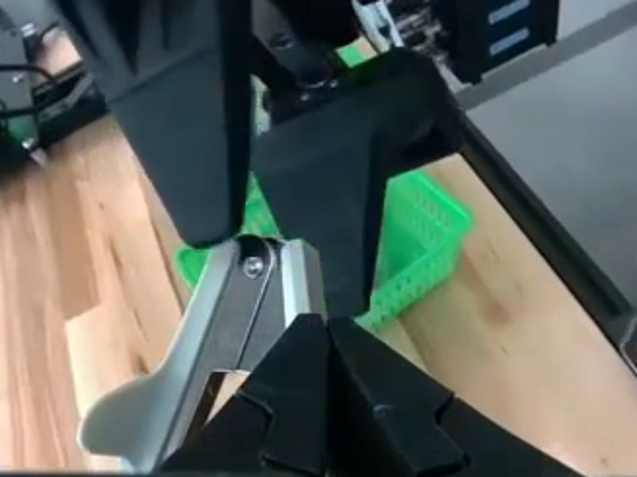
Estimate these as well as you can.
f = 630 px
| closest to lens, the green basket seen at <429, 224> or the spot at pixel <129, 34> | the spot at pixel <129, 34> |
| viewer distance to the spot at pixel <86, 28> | 13.2 cm |
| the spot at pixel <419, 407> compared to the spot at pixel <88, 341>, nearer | the spot at pixel <419, 407> |
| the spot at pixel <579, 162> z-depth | 142.4 cm |
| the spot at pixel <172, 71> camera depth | 12.3 cm |
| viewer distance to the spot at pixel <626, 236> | 129.4 cm |
